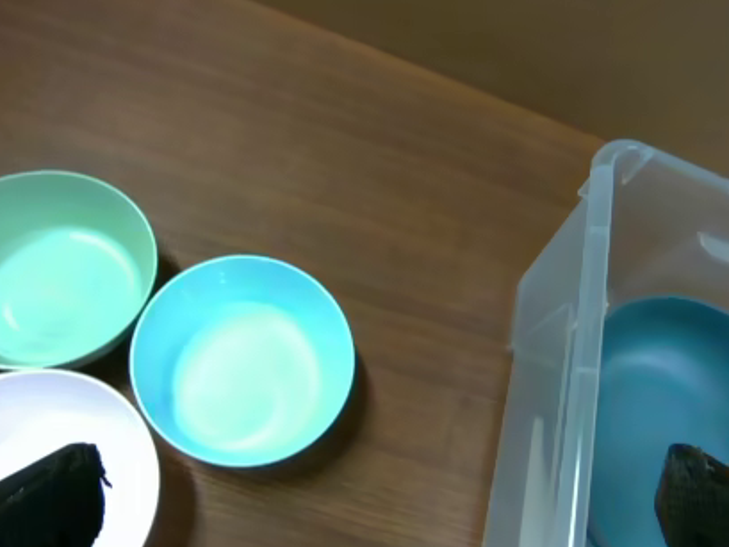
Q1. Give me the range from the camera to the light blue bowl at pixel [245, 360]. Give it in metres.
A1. Around 0.364 m.

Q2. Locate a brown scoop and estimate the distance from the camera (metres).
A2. Brown scoop not found.

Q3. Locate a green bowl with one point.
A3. [32, 268]

